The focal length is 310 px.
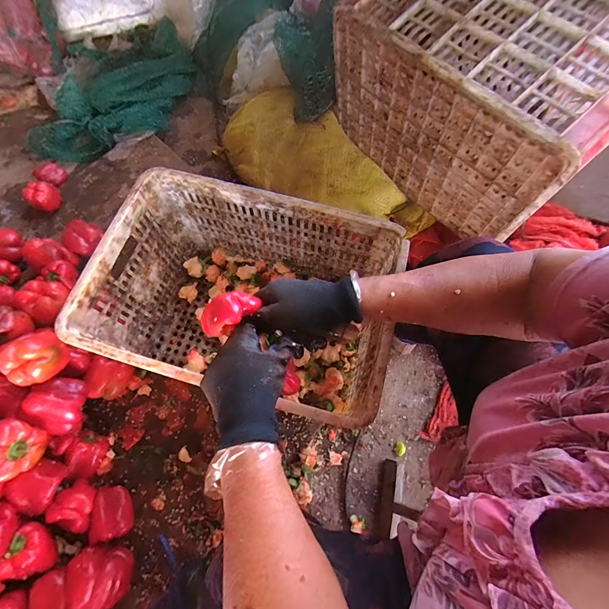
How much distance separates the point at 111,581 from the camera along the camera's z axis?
0.544 m

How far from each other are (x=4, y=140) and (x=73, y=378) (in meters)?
0.911

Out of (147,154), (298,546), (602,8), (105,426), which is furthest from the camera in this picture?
(147,154)

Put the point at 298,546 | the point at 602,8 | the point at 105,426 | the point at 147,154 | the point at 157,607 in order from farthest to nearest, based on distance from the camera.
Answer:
the point at 147,154
the point at 105,426
the point at 157,607
the point at 602,8
the point at 298,546

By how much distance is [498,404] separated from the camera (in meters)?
0.269

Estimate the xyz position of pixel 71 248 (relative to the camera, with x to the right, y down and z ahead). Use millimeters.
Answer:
(-590, -142, 794)

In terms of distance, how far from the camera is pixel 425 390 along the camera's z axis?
756 millimetres

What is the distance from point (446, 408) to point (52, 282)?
95.7 centimetres

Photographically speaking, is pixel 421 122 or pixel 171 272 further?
pixel 171 272

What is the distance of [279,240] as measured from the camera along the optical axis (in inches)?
27.77

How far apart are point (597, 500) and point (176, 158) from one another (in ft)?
3.665

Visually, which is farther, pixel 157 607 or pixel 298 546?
pixel 157 607

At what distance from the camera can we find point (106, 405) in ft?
2.352

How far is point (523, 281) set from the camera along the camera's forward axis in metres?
0.295

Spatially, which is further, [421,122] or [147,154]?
[147,154]

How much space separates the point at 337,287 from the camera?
33.4cm

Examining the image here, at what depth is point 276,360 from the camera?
327mm

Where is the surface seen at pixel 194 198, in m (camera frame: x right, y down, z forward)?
(-0.224, -0.217, 0.640)

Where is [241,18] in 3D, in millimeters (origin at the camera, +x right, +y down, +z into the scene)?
(-207, -934, 1024)

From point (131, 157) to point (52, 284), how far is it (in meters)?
0.470

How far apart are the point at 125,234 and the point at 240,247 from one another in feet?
0.886

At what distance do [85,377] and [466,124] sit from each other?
0.866 metres

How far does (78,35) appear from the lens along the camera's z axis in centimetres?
112.1
